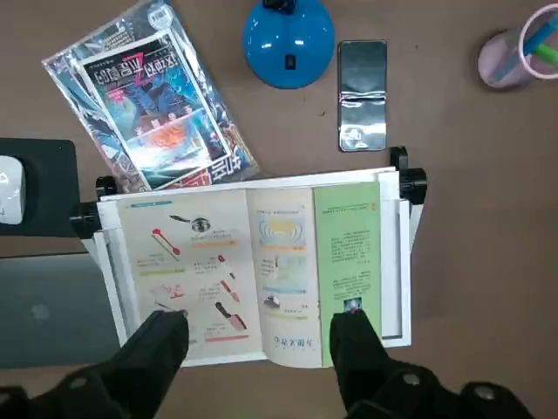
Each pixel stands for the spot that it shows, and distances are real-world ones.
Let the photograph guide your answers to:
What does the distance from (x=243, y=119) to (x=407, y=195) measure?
0.910 ft

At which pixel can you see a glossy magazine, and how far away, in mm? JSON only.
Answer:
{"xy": [148, 92], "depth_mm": 504}

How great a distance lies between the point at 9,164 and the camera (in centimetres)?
53.1

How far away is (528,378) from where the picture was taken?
0.65 metres

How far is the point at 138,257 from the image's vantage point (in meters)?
0.45

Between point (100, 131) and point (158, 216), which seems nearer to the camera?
point (158, 216)

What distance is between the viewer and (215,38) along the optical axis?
0.51 m

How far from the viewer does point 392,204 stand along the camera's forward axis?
0.45 m

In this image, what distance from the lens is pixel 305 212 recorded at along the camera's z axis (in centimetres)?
40.7

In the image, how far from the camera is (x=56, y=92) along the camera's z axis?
0.53 metres

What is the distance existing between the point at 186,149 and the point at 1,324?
468 mm

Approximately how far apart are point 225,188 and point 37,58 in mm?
375

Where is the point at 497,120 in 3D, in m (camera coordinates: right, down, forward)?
(0.351, -0.150, 0.543)

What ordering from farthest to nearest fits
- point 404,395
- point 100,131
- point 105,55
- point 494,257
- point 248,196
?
1. point 494,257
2. point 100,131
3. point 105,55
4. point 248,196
5. point 404,395

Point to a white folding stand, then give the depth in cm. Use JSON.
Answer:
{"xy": [397, 262], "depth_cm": 46.6}

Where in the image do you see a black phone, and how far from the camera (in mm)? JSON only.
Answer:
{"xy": [362, 92], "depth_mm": 528}

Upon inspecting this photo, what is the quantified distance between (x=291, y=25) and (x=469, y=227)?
443mm

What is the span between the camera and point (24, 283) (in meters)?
0.59

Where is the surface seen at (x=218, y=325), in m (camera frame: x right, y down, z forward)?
(-0.089, 0.158, 0.474)

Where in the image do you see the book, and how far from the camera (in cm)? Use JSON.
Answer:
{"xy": [261, 262], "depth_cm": 44.0}

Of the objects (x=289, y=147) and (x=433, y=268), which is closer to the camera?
(x=289, y=147)
